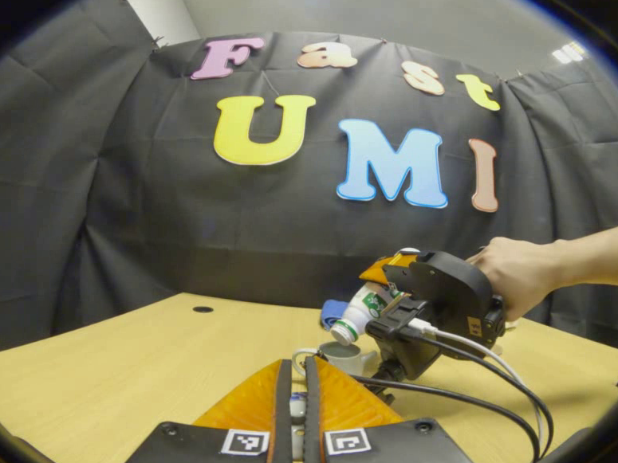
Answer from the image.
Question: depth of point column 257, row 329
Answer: 0.538 meters

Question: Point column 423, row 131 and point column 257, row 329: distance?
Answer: 0.890 meters

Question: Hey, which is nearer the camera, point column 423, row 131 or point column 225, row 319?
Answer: point column 225, row 319

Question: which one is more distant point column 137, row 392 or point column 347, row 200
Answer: point column 347, row 200

